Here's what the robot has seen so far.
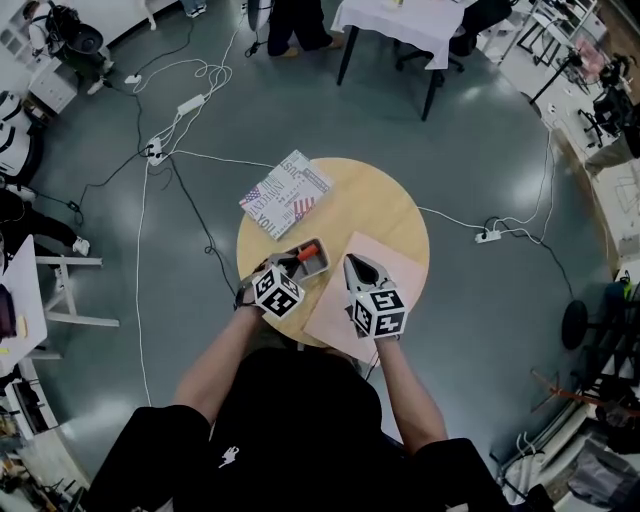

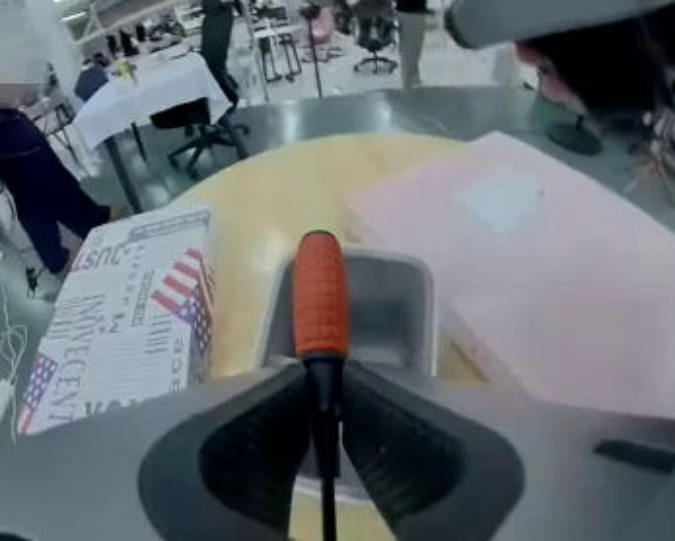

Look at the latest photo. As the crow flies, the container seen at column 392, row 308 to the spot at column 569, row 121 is 260.3 cm.
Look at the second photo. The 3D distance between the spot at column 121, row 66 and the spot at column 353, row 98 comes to 195.9 cm.
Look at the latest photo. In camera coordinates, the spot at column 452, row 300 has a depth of 20.0 cm.
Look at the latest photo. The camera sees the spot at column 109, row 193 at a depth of 182.8 cm.
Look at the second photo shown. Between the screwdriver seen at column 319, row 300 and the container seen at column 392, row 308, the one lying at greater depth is the container.
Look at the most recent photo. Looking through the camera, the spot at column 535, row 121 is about 182.0 cm away.
